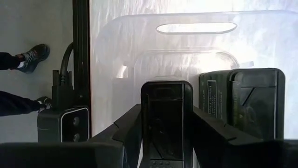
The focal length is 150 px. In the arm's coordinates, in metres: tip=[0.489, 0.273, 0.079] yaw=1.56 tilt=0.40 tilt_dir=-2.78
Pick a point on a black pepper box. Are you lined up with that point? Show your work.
Black pepper box: at (167, 117)
Spot straight below the gripper: (165, 111)
Error right in the image ≈ 0.002 m
Error up in the image ≈ -0.001 m
Image right, in the arm's axes = (cos(yaw), sin(yaw)) = (cos(1.56), sin(1.56)) = (0.011, 1.000)
Image up, in the arm's axes = (-sin(yaw), cos(yaw)) = (-1.000, 0.011)
Move = error right × image right + error up × image up = 0.002 × (0.011, 1.000) + (-0.001) × (-1.000, 0.011) = (0.001, 0.002) m
New position = tip + move = (0.489, 0.273) + (0.001, 0.002) = (0.490, 0.275) m
Distance to move = √(0.001² + 0.002²) = 0.002 m
Lined up (within 0.02 m)? 0.002 < 0.02, so yes
